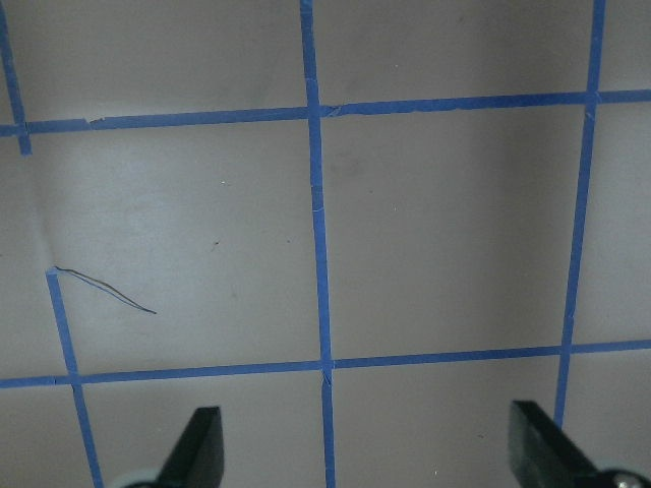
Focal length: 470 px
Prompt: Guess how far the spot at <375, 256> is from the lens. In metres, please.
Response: 0.437 m

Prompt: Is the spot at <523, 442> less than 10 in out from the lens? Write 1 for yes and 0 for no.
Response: 1

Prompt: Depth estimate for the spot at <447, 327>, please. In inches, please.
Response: 18.1 in

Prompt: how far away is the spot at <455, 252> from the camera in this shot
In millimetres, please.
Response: 438 mm

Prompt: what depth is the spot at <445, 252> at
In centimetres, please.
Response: 43.8 cm

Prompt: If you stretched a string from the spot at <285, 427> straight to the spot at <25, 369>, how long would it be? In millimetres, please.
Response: 260 mm

